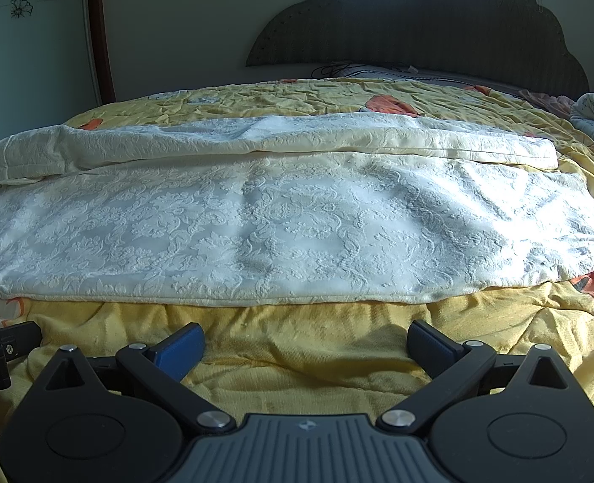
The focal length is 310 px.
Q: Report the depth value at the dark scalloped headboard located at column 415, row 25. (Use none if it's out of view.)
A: 1.092 m.
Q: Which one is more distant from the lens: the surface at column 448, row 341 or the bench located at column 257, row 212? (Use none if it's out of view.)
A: none
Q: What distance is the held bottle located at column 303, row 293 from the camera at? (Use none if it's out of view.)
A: none
